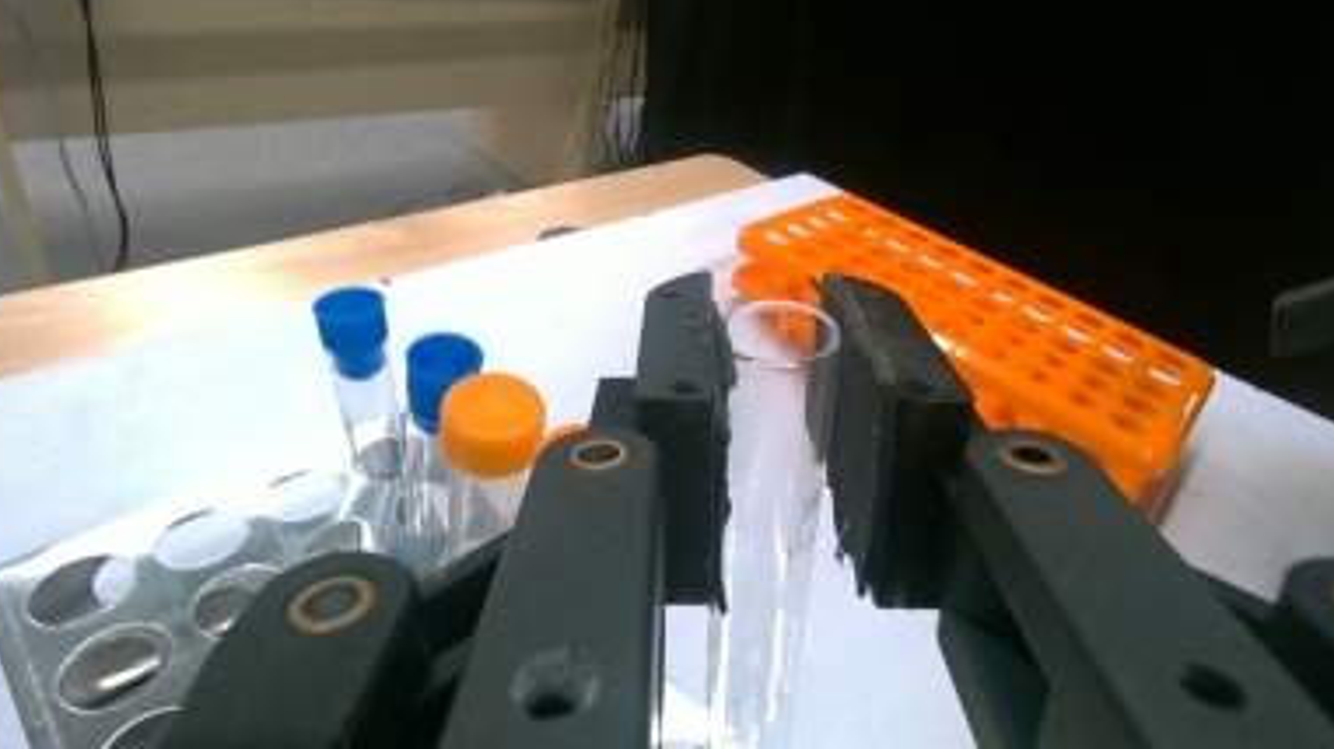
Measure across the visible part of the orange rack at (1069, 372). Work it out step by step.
Actual span ≈ 24.4 cm
Opposite edges: (758, 220), (1185, 439)
Span in pixels = sqrt((1185 - 758)^2 + (439 - 220)^2) = 480 px
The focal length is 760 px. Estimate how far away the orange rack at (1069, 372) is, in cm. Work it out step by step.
Depth = focal length * actual span / span in pixels = 760 * 24.4 / 480 = 38.6 cm
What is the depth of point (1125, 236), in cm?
103.0
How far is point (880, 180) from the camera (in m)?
1.310
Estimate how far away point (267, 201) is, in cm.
172.7
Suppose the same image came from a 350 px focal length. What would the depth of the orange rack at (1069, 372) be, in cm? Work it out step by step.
Depth = focal length * actual span / span in pixels = 350 * 24.4 / 480 = 17.8 cm
